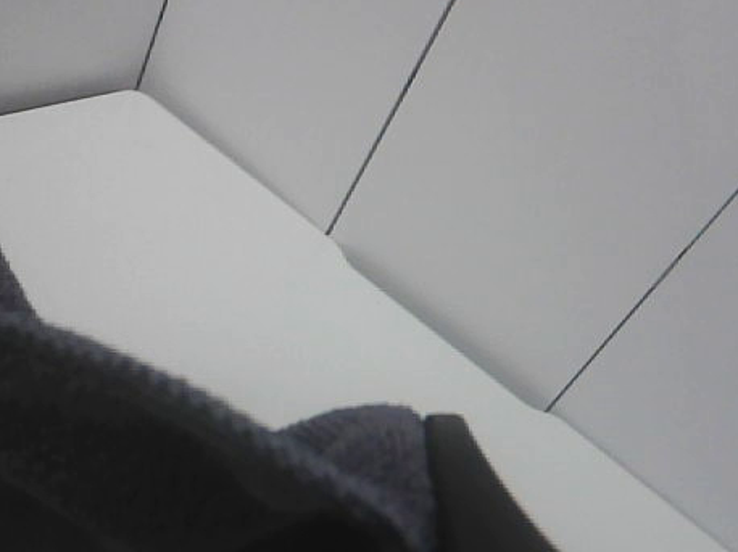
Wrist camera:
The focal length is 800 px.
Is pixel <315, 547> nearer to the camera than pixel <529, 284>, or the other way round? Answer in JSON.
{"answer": "pixel <315, 547>"}
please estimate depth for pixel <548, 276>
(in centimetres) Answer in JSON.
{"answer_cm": 70.0}
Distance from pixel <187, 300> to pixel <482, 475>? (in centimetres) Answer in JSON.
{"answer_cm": 56.7}
